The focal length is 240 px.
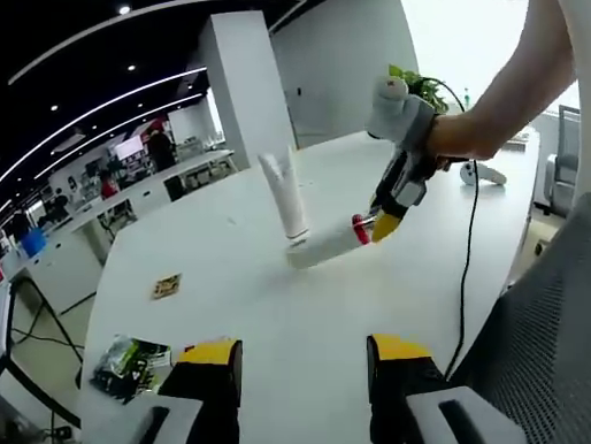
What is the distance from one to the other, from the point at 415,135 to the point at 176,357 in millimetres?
406

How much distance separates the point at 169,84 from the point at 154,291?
19.411 ft

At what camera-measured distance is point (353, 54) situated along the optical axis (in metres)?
2.433

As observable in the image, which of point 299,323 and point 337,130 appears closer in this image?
point 299,323

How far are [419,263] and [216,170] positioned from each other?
13.642ft

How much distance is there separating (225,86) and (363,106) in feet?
5.670

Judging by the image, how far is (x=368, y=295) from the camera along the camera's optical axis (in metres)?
0.302

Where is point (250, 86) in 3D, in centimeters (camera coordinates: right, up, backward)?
(-57.1, 168.3, -265.4)

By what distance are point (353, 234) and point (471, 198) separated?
0.356 meters

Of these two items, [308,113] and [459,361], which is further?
[308,113]

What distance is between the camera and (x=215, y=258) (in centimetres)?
48.0

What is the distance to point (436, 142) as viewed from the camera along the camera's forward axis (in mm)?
225

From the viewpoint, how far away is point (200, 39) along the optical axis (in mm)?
2569

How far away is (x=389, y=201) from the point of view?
10.98 inches

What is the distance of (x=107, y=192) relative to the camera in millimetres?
3788

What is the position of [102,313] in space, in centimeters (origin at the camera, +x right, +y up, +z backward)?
(-41.5, -19.2, -37.0)

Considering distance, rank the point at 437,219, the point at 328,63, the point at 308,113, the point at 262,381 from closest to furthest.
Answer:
the point at 262,381
the point at 437,219
the point at 328,63
the point at 308,113

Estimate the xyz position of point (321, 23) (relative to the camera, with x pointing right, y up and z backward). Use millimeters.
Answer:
(339, 2756, -2518)

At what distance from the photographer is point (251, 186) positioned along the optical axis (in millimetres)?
911

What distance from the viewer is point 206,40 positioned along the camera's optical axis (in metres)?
2.448

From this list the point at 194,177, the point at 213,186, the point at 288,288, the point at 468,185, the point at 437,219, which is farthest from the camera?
the point at 194,177

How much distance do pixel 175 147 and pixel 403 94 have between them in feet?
15.219
